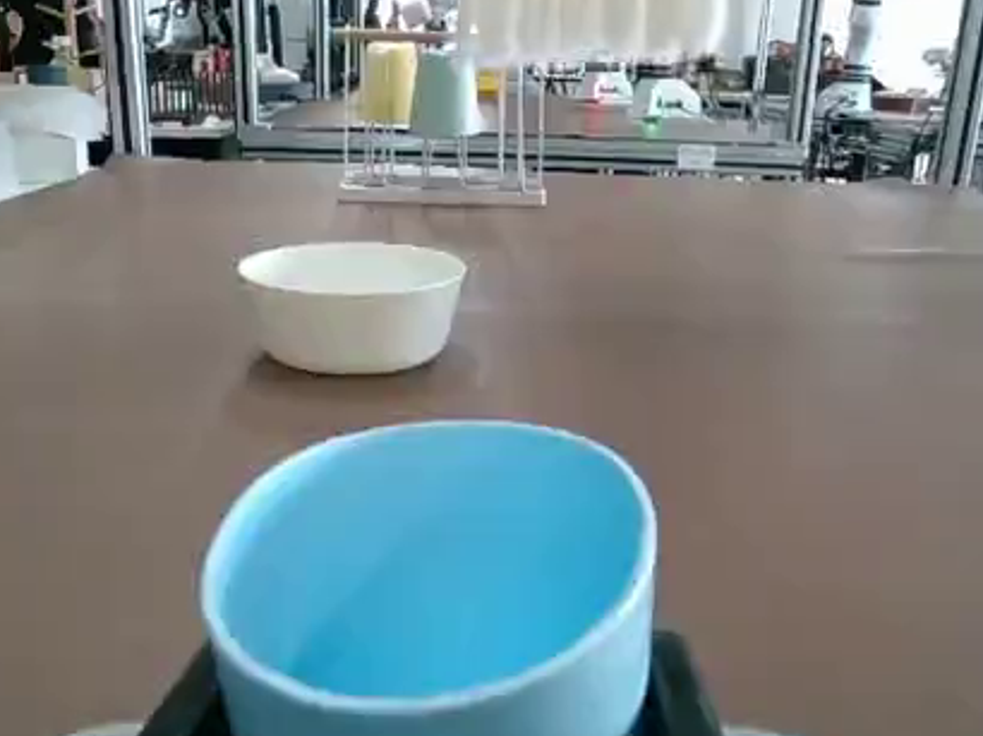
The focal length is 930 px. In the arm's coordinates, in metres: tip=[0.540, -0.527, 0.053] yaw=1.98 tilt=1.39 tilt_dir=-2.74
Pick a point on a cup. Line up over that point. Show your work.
Cup: pixel (432, 650)
Where the gripper would land: below the picture
Error right in the picture ~ -0.006 m
Error up in the picture ~ 0.020 m
Picture right, in the arm's axes = (cos(yaw), sin(yaw)) = (cos(1.98), sin(1.98)) = (-0.398, 0.917)
Picture up, in the arm's axes = (-sin(yaw), cos(yaw)) = (-0.917, -0.398)
Move = error right * picture right + error up * picture up = -0.006 * (-0.398, 0.917) + 0.020 * (-0.917, -0.398) = (-0.016, -0.013) m
Goal = tip + move = (0.540, -0.527) + (-0.016, -0.013) = (0.524, -0.540) m
Distance to move = sqrt((-0.016)**2 + (-0.013)**2) = 0.021 m
Lined up to begin with (within 0.02 m)? 0.021 >= 0.02, so no
